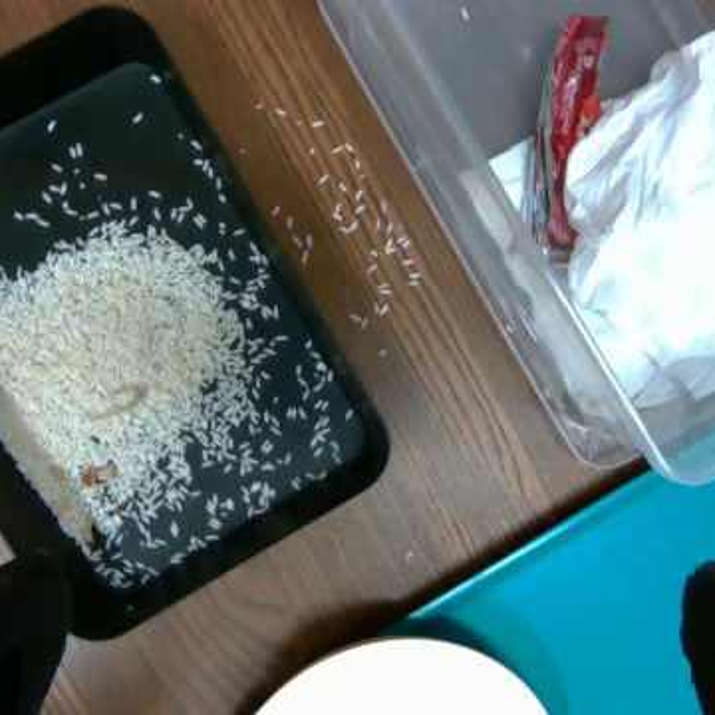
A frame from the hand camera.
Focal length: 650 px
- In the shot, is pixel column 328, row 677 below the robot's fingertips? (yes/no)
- yes
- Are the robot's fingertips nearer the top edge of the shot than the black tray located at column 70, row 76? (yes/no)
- no
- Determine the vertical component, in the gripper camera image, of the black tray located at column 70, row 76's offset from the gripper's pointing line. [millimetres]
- 58 mm up
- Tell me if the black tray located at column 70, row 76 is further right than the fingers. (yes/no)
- no
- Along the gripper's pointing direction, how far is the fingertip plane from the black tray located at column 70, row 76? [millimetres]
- 298 mm
